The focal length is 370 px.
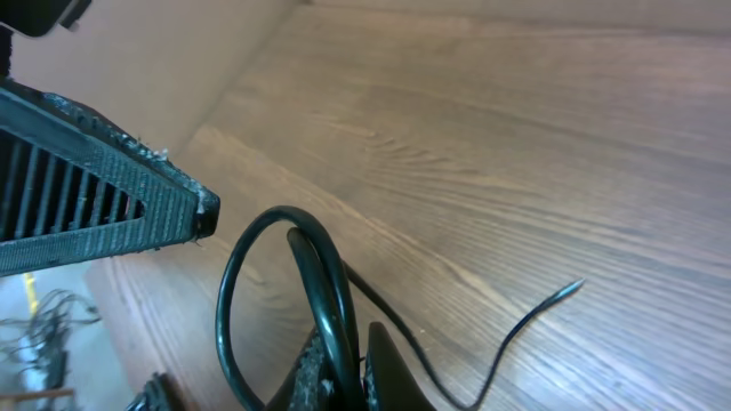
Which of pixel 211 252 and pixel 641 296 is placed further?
pixel 211 252

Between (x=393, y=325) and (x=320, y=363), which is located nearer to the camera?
(x=320, y=363)

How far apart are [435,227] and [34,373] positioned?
2860 mm

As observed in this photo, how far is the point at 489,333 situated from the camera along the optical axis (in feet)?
1.259

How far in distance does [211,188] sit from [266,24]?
440 millimetres

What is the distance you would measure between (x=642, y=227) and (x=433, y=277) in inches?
8.54

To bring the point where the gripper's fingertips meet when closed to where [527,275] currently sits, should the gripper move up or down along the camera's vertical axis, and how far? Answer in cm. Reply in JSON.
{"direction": "down", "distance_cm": 4.2}

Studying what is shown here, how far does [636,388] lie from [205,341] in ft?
1.757

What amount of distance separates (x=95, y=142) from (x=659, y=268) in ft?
1.422

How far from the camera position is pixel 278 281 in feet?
1.789

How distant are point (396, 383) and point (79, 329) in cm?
288.8

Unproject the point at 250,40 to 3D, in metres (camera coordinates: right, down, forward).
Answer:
(-0.267, -0.390, 0.881)

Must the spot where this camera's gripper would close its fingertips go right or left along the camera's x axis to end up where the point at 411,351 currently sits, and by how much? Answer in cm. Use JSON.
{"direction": "right", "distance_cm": 5.5}

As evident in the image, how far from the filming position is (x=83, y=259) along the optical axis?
11.3 cm

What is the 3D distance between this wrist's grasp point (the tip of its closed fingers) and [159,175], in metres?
0.079

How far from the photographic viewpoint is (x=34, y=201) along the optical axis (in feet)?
0.370

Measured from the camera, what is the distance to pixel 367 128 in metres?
0.604

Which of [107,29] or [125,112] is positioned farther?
[125,112]

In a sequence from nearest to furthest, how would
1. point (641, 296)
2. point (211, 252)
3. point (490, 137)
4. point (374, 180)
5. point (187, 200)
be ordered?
1. point (187, 200)
2. point (641, 296)
3. point (490, 137)
4. point (374, 180)
5. point (211, 252)

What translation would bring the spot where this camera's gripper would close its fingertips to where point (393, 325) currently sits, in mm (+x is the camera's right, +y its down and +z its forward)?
(37, 109, 340)

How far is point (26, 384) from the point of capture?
2189mm

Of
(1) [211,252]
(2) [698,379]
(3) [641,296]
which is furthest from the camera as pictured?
(1) [211,252]

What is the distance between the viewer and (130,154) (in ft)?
0.380

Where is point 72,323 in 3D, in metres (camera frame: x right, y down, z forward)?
(-1.812, 0.751, 2.295)

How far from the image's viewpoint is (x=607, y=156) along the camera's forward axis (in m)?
0.410

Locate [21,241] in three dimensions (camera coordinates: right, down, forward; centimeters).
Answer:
(-10.0, 1.1, 10.8)

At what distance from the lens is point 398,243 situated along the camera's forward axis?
1.580ft
